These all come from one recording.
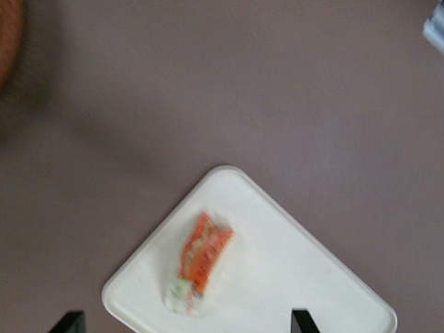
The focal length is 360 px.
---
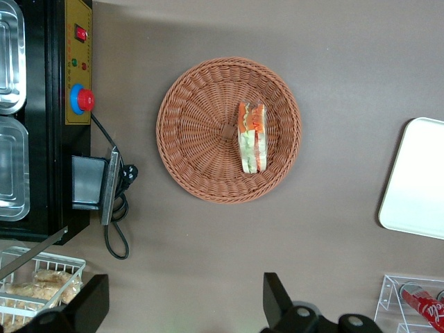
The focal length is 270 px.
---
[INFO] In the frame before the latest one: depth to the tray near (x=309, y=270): 48.9 cm
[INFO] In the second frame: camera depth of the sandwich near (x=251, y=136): 48.8 cm
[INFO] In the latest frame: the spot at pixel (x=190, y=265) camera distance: 64.5 cm
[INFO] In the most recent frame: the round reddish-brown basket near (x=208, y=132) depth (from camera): 58.3 cm
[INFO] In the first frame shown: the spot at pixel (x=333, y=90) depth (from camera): 45.1 cm
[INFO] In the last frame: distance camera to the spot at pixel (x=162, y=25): 55.7 cm
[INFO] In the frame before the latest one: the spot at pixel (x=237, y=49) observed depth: 43.8 cm
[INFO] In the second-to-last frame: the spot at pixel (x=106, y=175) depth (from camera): 45.4 cm
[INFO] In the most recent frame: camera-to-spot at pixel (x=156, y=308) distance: 66.3 cm
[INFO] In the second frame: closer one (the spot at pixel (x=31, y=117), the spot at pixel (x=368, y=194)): the spot at pixel (x=31, y=117)
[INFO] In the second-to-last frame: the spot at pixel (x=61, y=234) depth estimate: 46.3 cm
